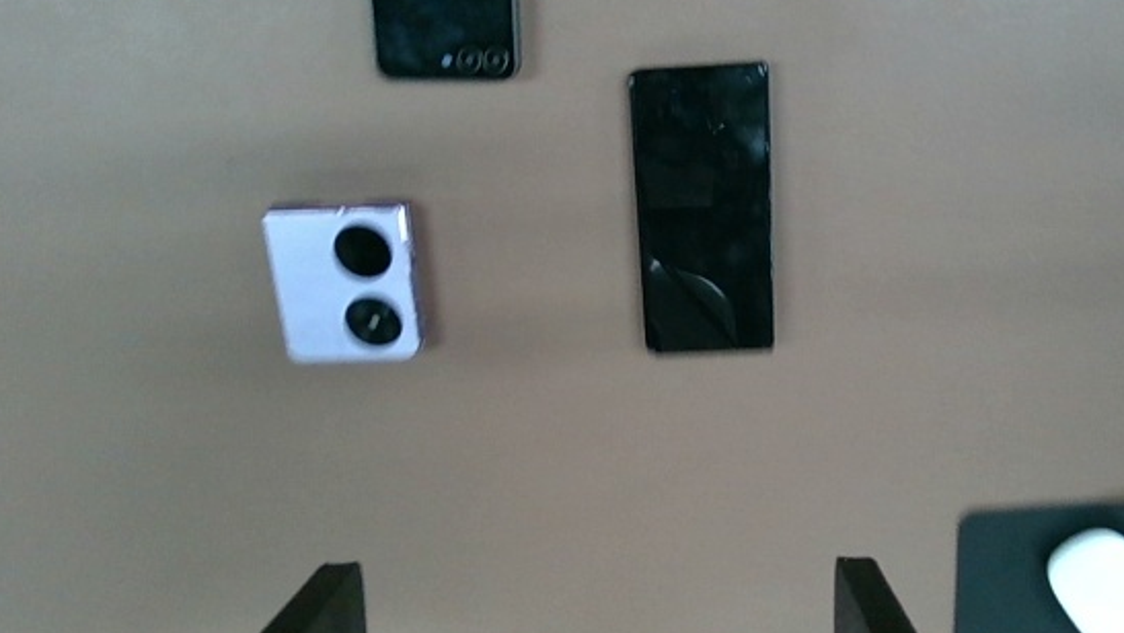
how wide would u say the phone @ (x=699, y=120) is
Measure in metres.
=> 0.070
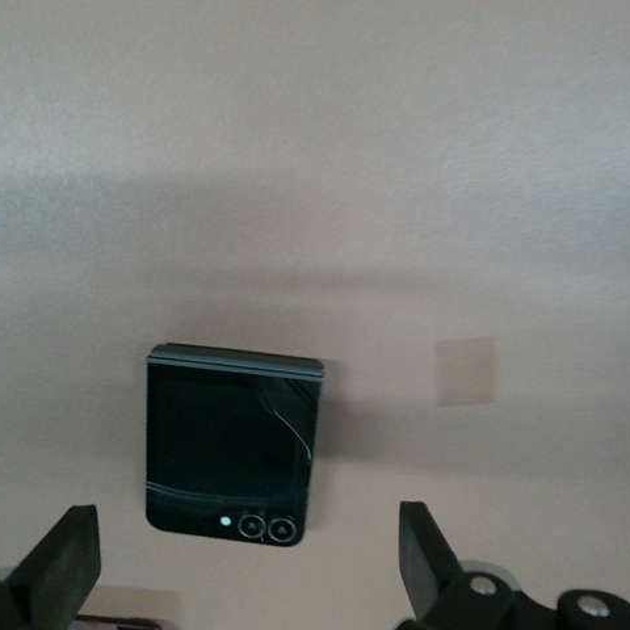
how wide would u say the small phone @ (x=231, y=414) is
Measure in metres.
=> 0.070
